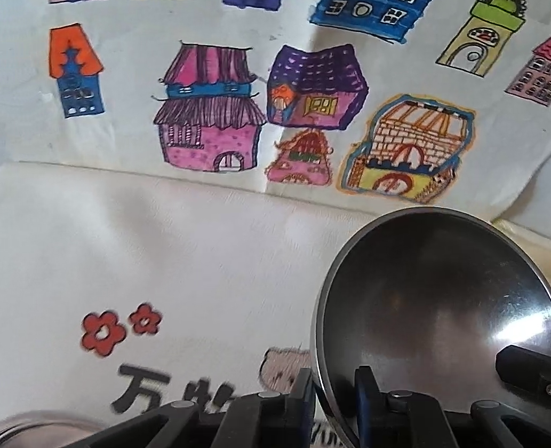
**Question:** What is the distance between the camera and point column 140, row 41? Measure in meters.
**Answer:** 0.221 m.

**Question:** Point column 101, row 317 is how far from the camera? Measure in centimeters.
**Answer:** 24.3 cm.

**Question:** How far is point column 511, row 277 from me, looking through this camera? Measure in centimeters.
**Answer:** 15.8 cm.

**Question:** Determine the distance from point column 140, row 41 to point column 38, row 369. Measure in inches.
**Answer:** 8.4 in.

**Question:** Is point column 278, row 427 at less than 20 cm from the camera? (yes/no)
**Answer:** Yes.

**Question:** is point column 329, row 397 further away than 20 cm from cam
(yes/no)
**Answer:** No.

